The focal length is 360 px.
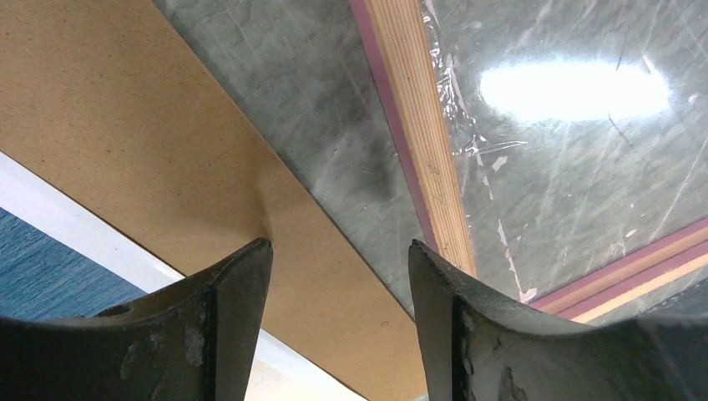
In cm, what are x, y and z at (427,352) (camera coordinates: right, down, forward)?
(2.3, 4.6, 11.1)

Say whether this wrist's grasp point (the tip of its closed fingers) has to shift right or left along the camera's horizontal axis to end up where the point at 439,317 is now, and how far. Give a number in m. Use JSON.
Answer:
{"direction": "right", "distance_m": 0.029}

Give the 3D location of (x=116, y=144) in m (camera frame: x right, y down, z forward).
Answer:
(-0.078, -0.019, 0.118)

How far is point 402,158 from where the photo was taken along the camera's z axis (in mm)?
155

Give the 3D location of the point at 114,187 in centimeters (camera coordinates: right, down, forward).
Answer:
(-8.4, -0.5, 12.5)

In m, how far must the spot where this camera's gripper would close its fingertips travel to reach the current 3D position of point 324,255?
0.025

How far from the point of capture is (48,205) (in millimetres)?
121

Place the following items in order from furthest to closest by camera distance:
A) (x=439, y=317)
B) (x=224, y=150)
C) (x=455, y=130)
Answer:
1. (x=455, y=130)
2. (x=224, y=150)
3. (x=439, y=317)

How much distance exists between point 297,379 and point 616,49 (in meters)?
0.240

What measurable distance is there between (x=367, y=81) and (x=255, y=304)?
0.293ft

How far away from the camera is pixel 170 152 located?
125 millimetres

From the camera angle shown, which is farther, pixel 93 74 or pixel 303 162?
pixel 303 162

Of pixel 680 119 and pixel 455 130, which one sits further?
pixel 680 119

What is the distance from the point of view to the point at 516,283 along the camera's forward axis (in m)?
0.238

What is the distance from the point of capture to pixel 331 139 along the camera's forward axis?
0.141 metres

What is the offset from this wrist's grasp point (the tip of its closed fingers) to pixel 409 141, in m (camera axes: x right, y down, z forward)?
(0.030, -0.043, 0.001)

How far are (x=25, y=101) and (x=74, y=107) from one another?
1.2cm

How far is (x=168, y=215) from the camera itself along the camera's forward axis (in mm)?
137

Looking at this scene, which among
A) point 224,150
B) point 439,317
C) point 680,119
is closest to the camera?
point 439,317

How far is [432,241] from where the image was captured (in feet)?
0.614

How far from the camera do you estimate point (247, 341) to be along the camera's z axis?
117 millimetres

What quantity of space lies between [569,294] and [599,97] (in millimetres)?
147

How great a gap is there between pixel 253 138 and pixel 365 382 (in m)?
0.193

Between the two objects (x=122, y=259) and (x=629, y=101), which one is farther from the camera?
(x=629, y=101)

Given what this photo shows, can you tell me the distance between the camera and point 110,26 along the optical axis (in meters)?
0.101

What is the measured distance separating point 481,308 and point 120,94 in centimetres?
11.9

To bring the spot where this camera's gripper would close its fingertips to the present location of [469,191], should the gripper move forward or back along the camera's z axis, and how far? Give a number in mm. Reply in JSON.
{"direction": "forward", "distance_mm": 29}
